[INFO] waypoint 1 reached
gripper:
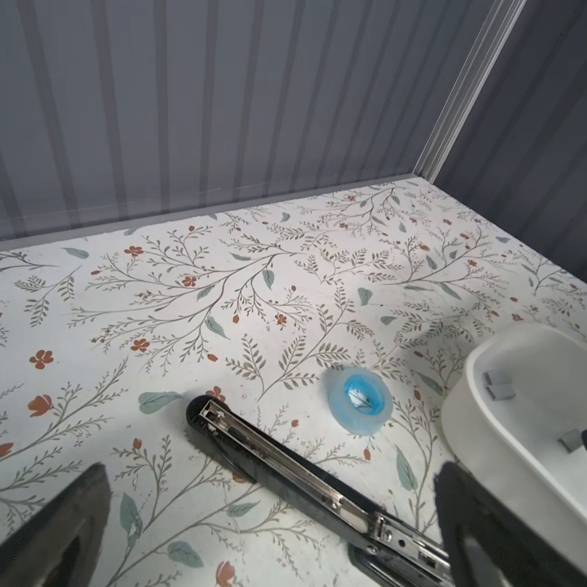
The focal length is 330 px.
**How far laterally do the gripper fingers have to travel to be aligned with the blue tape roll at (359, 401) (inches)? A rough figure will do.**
right by 3 inches

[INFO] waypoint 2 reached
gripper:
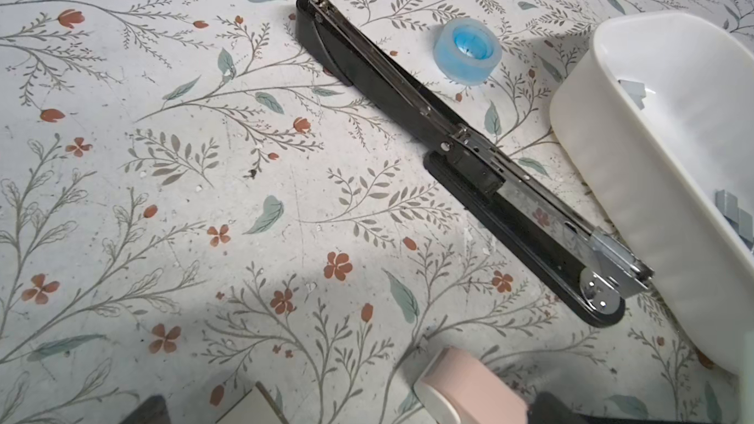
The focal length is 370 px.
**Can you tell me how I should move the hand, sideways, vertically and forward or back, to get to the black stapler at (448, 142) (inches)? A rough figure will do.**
right by 3 inches, up by 1 inch, forward by 7 inches

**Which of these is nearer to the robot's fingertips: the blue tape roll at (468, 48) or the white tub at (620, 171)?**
the white tub

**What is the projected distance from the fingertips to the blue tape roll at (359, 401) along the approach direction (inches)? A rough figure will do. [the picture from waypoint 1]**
6 inches

